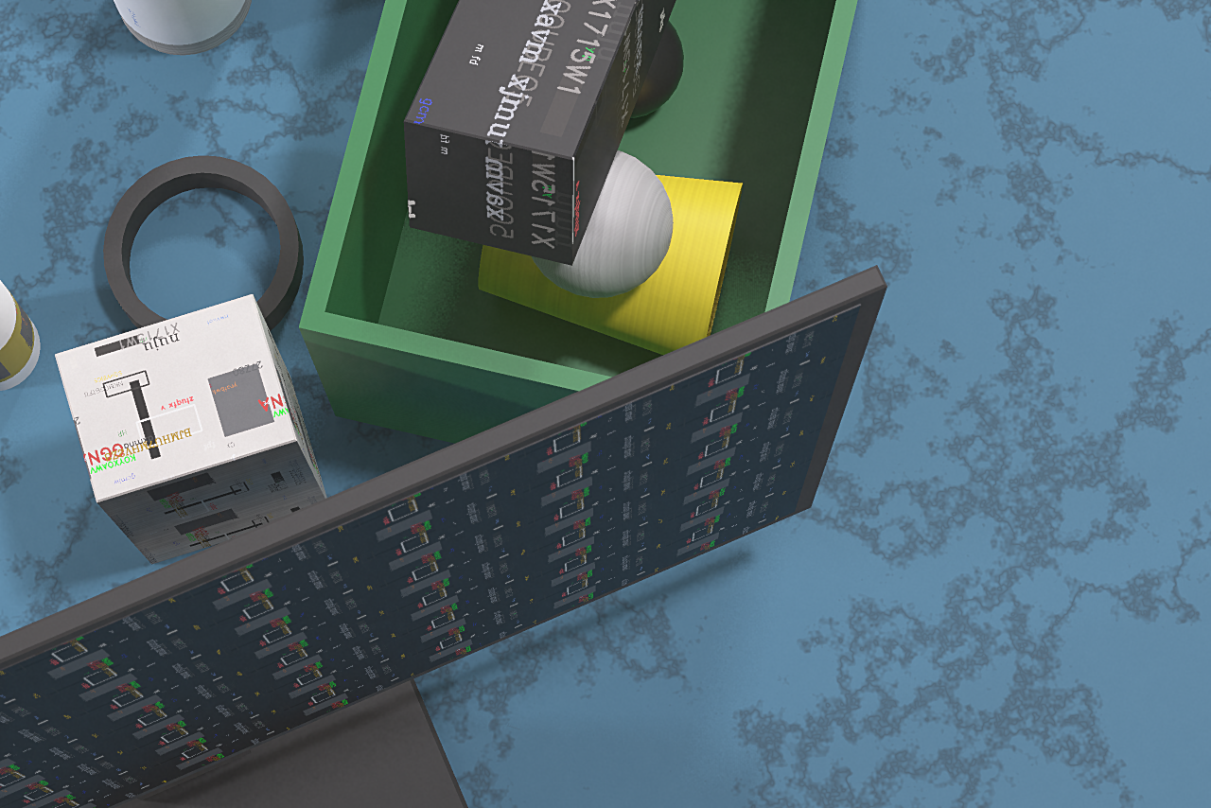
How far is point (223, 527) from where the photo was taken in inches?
53.69

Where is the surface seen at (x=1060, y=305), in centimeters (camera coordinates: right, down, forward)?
(22.0, -4.8, 142.0)

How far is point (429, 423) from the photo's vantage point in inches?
54.07

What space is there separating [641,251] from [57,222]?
1.049ft

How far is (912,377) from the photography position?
4.633ft

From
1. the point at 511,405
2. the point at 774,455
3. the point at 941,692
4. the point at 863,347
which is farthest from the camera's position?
the point at 941,692

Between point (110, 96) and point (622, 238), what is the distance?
31.3cm

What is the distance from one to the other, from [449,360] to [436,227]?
0.059m

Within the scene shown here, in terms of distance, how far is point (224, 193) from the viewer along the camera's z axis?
1.434 m

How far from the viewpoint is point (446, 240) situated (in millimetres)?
1425

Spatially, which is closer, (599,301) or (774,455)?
(774,455)

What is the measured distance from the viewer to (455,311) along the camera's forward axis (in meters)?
1.417

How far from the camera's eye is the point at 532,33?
123.6cm

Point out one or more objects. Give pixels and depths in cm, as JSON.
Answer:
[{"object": "box", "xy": [191, 429], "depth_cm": 124.9}]

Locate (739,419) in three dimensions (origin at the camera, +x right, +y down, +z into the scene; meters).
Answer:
(0.048, 0.006, 1.048)

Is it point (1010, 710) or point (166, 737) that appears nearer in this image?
point (166, 737)

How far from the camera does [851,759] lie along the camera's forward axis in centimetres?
137.1

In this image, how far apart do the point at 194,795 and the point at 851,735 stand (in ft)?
1.008
